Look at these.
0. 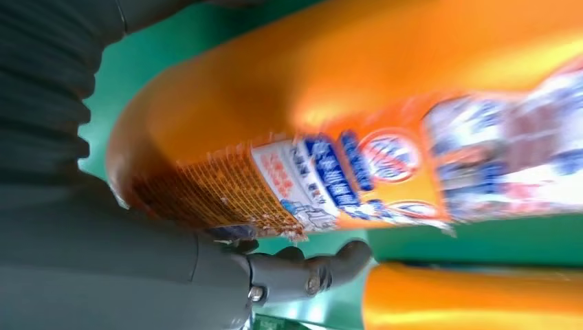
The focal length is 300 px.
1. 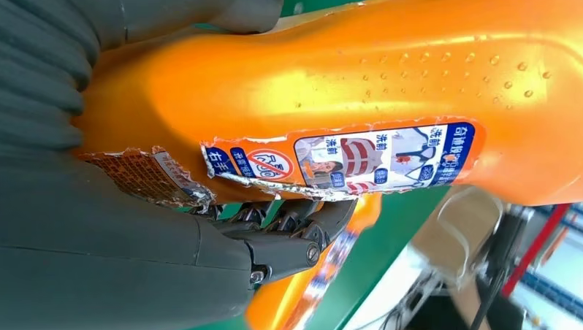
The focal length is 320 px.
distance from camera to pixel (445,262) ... 65.5 cm
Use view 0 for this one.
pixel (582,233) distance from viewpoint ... 16.5 cm
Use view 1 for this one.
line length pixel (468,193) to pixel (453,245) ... 12.0 cm
